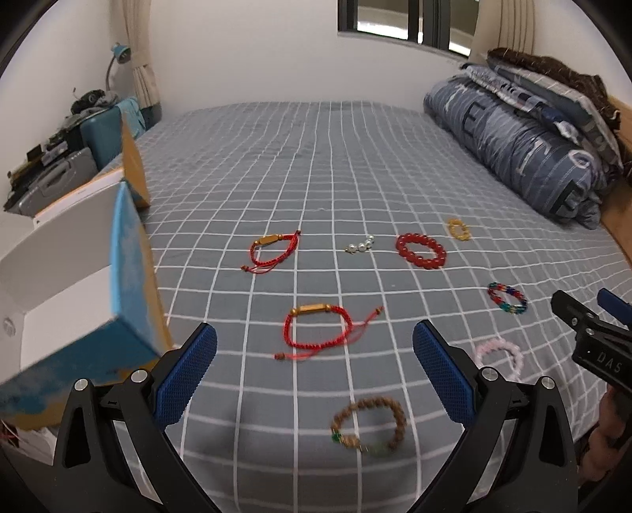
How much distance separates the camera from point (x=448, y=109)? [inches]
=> 30.8 in
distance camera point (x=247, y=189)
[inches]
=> 18.4 in
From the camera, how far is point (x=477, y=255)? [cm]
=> 32.7 cm
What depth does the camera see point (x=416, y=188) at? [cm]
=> 50.2 cm
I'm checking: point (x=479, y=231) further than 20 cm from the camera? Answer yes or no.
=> yes
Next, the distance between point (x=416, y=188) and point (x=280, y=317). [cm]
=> 43.2 cm
